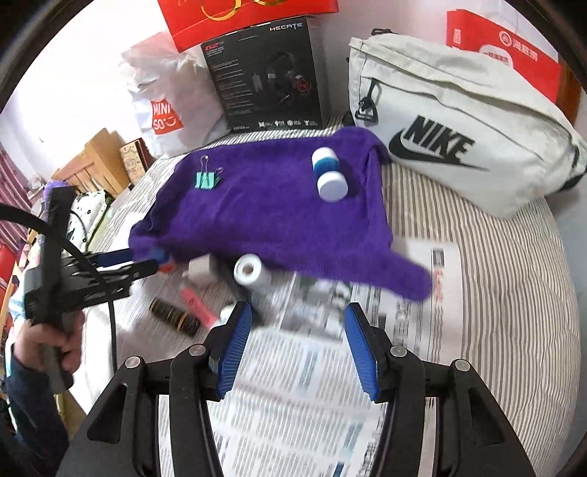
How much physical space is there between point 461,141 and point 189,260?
14.59 inches

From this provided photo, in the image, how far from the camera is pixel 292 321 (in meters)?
0.208

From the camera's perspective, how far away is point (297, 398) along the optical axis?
16.2 cm

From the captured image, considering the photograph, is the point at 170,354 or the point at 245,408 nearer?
the point at 245,408

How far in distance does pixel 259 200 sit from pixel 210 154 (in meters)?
0.160

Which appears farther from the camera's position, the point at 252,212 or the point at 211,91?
the point at 211,91

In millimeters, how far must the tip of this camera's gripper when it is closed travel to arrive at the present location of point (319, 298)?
90

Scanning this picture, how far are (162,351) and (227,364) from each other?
19.1cm

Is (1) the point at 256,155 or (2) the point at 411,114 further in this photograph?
(1) the point at 256,155

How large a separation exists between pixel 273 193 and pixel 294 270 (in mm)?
128

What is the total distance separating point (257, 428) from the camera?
0.492ft

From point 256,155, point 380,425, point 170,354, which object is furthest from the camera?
point 256,155

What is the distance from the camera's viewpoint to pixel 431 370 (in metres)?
0.067

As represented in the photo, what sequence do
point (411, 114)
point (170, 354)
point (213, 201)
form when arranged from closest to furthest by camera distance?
point (170, 354)
point (411, 114)
point (213, 201)

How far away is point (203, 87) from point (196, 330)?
1.462 feet

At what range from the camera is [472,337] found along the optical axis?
0.523ft

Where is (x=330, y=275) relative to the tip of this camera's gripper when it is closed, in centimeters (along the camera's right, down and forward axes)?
(3.0, -1.2, 8.8)

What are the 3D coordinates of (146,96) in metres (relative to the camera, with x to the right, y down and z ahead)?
(-0.288, -0.291, 0.279)

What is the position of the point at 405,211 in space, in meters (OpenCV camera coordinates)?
(0.134, -0.048, 0.258)

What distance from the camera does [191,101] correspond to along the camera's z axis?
1.122 feet

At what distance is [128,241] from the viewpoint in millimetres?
269

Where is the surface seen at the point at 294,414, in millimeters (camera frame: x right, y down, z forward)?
(-4, 138, 154)

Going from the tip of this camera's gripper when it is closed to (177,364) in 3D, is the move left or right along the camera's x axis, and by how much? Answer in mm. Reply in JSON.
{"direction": "left", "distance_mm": 45}

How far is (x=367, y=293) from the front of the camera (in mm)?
209

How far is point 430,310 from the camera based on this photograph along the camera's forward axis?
18.2 centimetres

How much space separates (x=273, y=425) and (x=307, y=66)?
19.01 inches

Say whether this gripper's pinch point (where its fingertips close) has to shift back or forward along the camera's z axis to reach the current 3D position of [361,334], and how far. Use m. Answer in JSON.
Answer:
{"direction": "back", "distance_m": 0.040}
